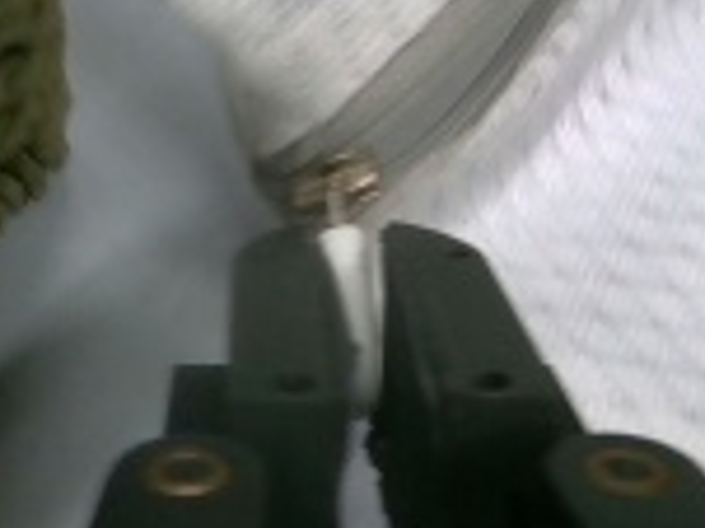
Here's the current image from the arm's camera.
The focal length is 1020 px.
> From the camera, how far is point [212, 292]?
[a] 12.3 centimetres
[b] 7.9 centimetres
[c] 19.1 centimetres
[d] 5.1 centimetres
[a] 12.3 centimetres
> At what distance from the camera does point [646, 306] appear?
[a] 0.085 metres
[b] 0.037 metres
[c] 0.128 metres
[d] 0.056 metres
[c] 0.128 metres
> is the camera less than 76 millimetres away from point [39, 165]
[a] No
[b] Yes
[a] No
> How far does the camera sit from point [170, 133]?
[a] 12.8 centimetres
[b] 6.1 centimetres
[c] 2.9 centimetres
[a] 12.8 centimetres
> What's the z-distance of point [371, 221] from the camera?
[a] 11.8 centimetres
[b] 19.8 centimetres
[a] 11.8 centimetres
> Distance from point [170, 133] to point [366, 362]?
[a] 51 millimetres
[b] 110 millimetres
[a] 51 millimetres
